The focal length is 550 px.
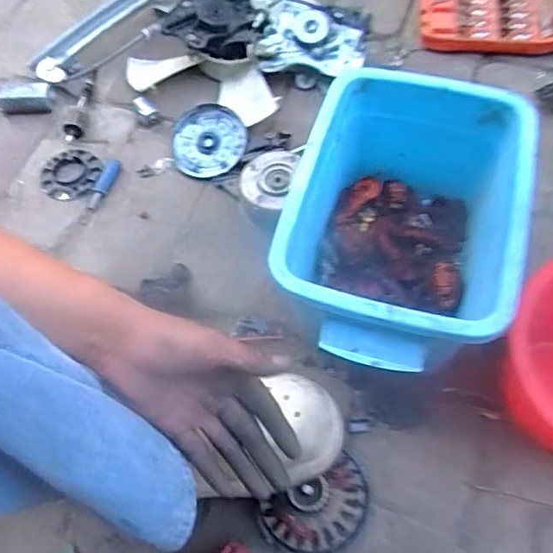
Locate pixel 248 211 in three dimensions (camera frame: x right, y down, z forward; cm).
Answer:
(-3.4, -7.8, 66.3)

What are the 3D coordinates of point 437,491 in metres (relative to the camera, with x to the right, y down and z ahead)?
(0.150, 0.199, 0.502)

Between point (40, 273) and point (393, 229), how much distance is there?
1.207ft

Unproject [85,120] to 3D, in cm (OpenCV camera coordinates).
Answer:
(-25.6, -21.0, 74.1)

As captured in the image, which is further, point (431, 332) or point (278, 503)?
point (278, 503)

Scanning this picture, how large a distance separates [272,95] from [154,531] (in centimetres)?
53.4

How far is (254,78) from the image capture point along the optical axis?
732 millimetres

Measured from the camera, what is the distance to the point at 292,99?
0.747 m

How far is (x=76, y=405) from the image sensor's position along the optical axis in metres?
0.284

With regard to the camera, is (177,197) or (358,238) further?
(177,197)

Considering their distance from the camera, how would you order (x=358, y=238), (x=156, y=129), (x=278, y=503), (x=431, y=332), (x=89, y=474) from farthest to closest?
(x=156, y=129)
(x=358, y=238)
(x=278, y=503)
(x=431, y=332)
(x=89, y=474)

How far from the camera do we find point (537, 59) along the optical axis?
2.358ft

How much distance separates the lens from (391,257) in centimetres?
57.4

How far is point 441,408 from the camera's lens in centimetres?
53.2

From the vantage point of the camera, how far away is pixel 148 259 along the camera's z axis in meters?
0.651

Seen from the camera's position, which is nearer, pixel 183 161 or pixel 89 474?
pixel 89 474

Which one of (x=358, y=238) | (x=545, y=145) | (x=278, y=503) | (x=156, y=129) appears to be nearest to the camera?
(x=278, y=503)

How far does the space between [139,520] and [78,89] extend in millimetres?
635

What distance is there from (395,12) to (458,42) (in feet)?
0.459

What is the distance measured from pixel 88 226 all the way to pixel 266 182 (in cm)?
22.7

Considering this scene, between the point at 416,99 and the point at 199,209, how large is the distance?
284 mm

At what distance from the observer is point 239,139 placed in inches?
27.53

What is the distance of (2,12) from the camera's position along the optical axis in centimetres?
88.4
